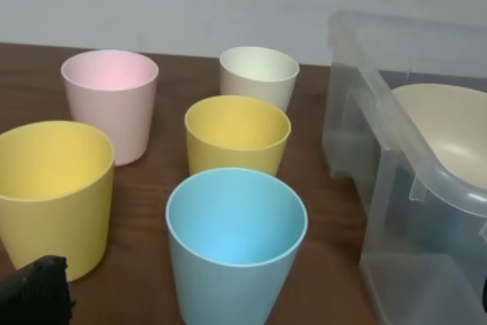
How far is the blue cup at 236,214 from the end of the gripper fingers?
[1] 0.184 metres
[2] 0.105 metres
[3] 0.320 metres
1

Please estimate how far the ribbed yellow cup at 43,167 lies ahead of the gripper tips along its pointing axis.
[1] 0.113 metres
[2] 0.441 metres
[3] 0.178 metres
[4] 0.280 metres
3

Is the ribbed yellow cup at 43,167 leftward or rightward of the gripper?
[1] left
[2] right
1

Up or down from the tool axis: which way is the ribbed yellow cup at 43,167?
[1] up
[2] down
2

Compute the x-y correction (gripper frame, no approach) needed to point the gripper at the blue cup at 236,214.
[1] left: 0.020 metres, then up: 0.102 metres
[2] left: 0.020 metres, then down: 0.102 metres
2

